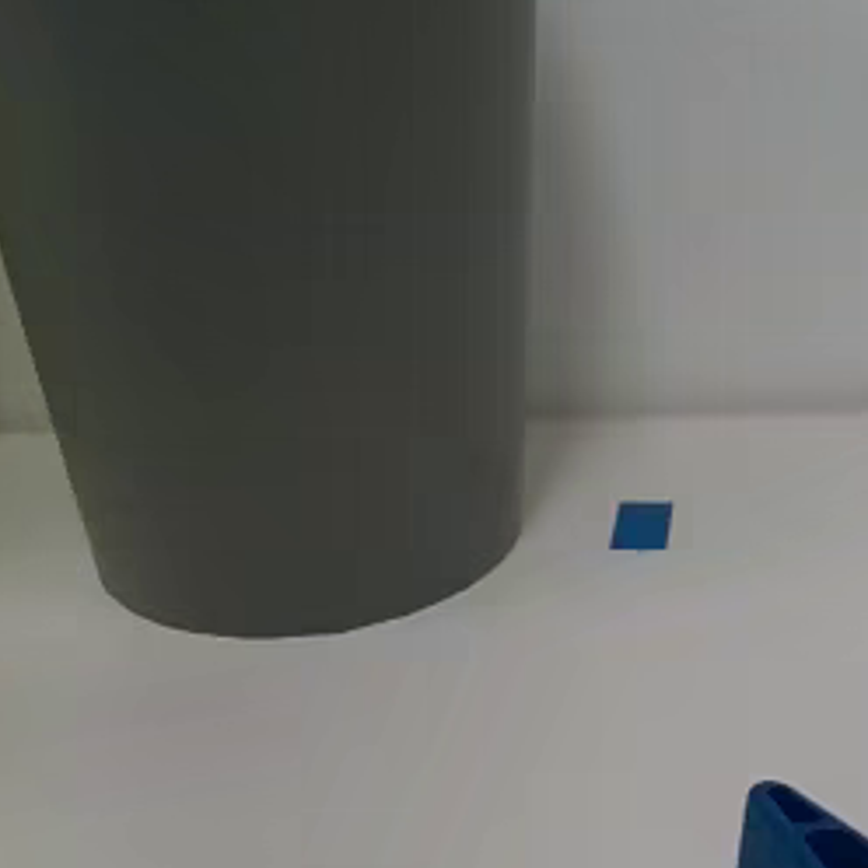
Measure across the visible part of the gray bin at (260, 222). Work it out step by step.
Physical span ≈ 16.2 cm
Opposite edges: (14, 293), (523, 218)
Span in pixels = √((523 - 14)² + (293 - 218)²) = 514 px
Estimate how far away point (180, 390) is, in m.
0.411
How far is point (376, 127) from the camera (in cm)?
37.7
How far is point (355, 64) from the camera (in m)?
0.368
